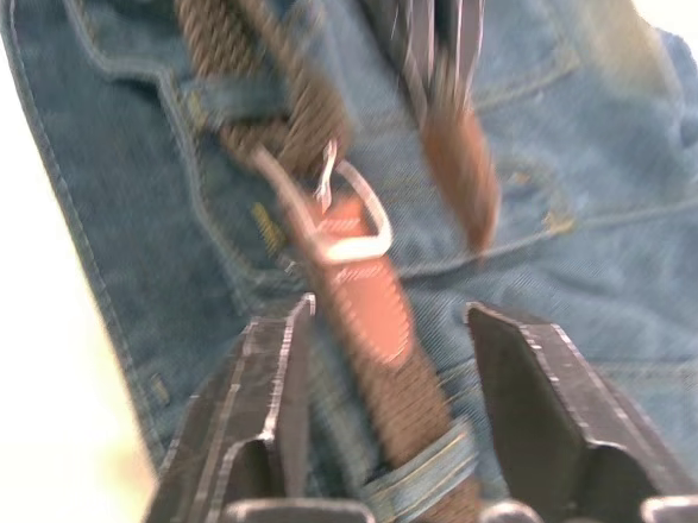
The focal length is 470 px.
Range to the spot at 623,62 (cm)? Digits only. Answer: 25.6
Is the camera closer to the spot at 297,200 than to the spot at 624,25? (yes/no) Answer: yes
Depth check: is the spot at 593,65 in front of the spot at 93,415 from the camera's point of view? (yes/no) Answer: no
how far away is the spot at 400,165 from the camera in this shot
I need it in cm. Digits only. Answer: 18.8
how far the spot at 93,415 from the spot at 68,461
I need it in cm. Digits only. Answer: 1.3
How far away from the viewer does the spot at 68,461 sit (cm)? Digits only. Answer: 12.7
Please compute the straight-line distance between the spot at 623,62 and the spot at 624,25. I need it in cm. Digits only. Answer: 2.3
